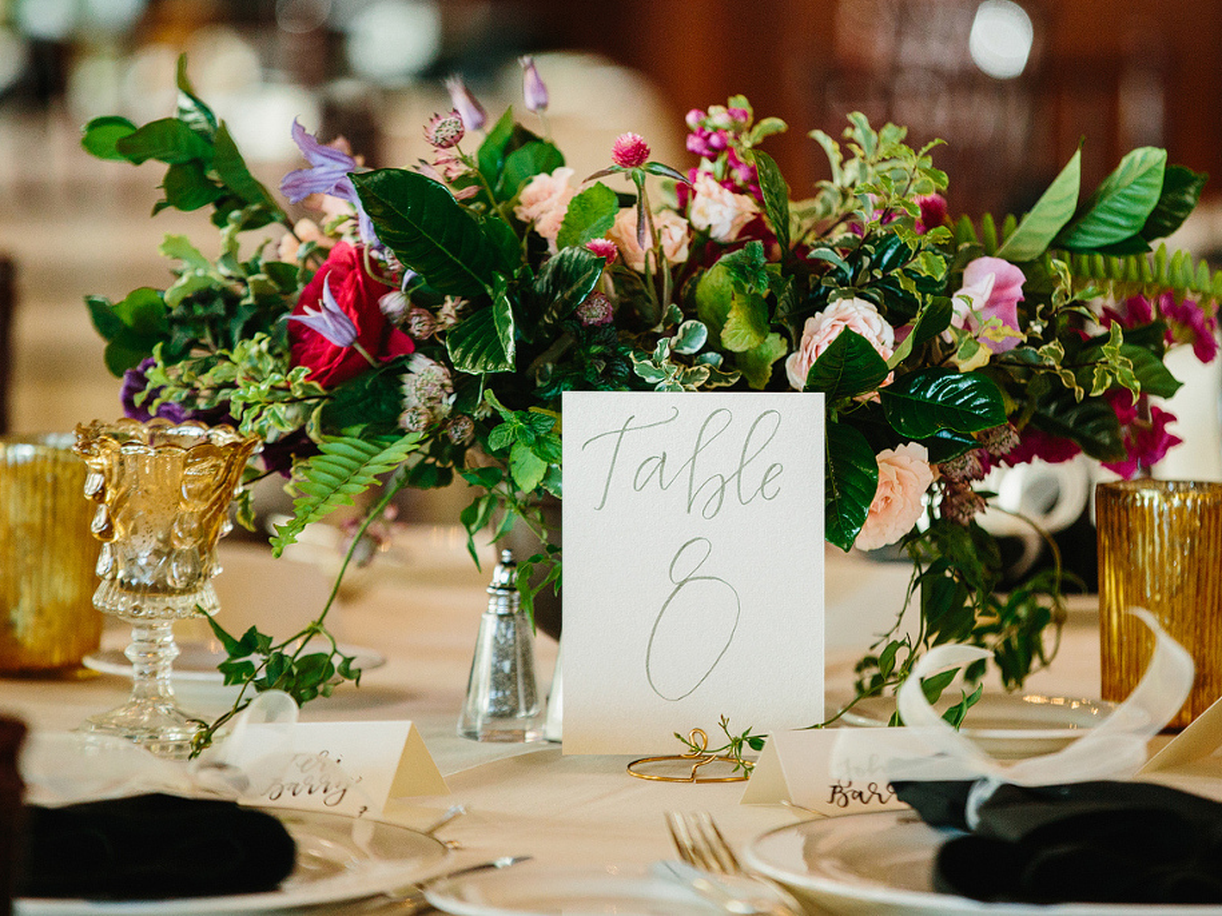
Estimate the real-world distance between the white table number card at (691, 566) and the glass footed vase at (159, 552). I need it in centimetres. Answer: 25.8 cm
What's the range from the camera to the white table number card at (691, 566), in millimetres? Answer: 1270 mm
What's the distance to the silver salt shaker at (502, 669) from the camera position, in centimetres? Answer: 134.5 cm
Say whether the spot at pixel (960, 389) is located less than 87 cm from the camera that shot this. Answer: No
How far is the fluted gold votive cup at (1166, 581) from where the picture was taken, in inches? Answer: 52.1 in
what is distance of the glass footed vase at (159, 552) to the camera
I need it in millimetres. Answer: 1272 mm
